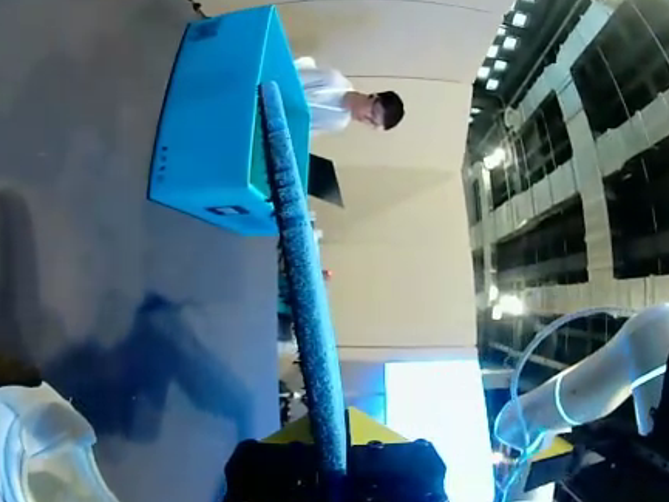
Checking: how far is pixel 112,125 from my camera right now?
0.9 feet

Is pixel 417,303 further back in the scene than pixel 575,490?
No

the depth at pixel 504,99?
17.4 feet

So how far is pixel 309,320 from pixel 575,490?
19.8 feet

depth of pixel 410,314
7.6 feet

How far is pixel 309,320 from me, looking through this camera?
0.2 feet

